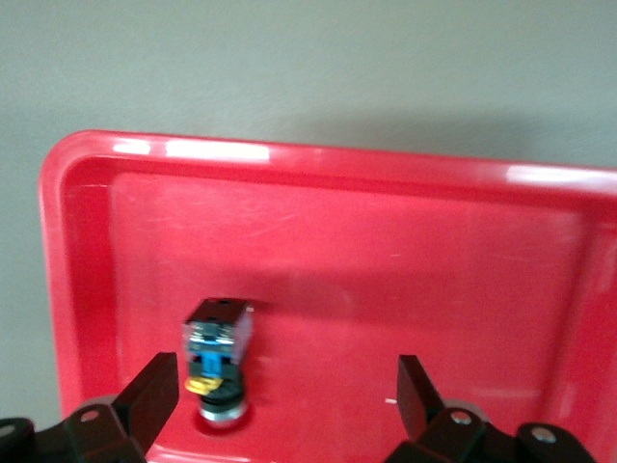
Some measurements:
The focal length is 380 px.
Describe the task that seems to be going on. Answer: A gripper seems to be about to pick up a small component from a tray, or has just put it there.
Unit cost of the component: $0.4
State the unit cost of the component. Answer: $0.4
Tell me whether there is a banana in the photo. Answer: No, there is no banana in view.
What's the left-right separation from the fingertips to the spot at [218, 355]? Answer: Left: 4.1 cm
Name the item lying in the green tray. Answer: The tray is actually red, and in it is a small component with black, blue, yellow and silvery parts.
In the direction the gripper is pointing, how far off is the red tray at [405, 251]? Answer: Around 6.1 cm
